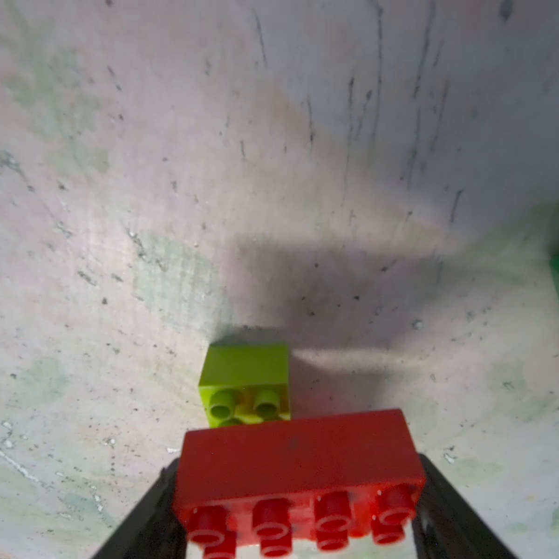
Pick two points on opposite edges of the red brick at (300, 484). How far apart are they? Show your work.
Real size ≈ 6.2 cm
Opposite edges: (176, 484), (424, 484)
Size in pixels = 424 − 176 = 248 px
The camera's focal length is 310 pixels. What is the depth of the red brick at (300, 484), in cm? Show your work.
Distance = focal length × real size / size in pixels = 310 × 6.2 / 248 = 7.8 cm
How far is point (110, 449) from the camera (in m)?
0.163
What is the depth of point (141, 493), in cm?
18.9
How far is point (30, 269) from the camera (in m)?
0.107
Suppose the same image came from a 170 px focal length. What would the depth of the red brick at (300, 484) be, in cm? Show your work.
Distance = focal length × real size / size in pixels = 170 × 6.2 / 248 = 4.2 cm
